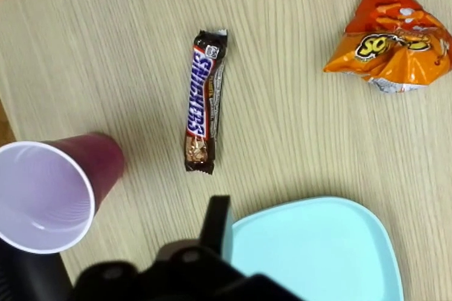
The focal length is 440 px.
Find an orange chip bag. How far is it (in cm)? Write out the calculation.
Position in the image: (399, 49)
Endpoints: (351, 21), (449, 70)
Size in pixels = sqrt((449 - 351)^2 + (70 - 21)^2) = 110 px
Actual size ≈ 9.4 cm
Depth = focal length * actual size / size in pixels = 440 * 9.4 / 110 = 37.6 cm
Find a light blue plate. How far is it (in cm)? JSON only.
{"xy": [313, 242], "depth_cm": 47.0}
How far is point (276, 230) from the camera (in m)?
0.468
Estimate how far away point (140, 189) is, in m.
0.464
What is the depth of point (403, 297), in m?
0.485
